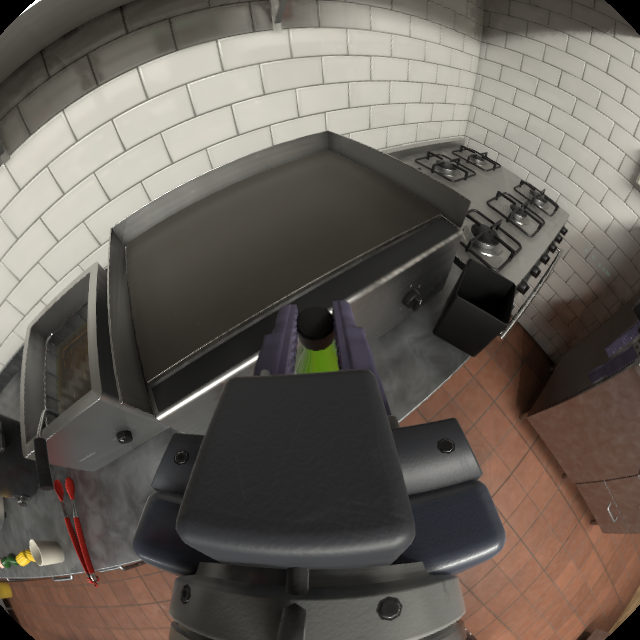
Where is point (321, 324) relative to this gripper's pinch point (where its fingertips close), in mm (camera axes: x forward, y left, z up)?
(-17, -4, -7)

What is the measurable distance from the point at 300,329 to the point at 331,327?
18mm

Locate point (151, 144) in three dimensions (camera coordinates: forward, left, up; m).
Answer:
(0.452, 0.431, 0.449)

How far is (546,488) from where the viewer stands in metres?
0.86

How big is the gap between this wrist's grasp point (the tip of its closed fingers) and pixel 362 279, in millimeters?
186

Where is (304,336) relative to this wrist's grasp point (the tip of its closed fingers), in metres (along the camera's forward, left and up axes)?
(-0.020, 0.006, -0.013)

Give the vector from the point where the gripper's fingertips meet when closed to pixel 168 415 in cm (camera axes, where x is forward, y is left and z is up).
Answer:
(9.1, 18.0, -11.9)

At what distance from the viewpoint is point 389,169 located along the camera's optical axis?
0.45m

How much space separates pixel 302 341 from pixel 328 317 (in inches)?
0.86

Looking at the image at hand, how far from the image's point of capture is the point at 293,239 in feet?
1.23

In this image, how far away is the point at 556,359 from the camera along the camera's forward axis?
122.8cm

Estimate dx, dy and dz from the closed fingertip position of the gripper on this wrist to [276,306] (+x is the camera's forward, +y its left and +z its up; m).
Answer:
(0.153, 0.052, 0.013)

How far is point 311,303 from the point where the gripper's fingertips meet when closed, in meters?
0.15

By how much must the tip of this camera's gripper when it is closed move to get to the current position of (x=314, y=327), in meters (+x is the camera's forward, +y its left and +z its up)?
(-0.018, 0.000, -0.008)

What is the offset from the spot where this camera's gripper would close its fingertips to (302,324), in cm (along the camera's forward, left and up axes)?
(-1.6, 0.7, -0.7)

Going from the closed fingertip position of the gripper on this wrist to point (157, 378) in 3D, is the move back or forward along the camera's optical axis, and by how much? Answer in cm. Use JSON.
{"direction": "forward", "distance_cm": 10.6}

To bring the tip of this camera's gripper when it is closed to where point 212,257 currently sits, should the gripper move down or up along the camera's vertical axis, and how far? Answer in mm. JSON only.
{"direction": "up", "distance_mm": 93}

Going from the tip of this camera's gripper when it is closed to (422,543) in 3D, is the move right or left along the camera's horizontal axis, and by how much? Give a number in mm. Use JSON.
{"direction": "right", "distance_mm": 22}

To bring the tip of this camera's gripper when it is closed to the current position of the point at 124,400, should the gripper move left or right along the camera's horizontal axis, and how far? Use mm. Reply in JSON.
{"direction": "left", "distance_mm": 204}

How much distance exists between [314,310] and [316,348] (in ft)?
0.08
